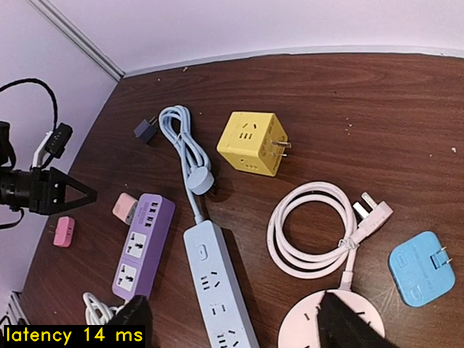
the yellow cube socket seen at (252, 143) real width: 8.1 cm
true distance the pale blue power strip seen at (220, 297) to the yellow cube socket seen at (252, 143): 17.5 cm
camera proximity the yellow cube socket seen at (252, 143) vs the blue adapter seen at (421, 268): The blue adapter
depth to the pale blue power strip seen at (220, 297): 27.1 cm
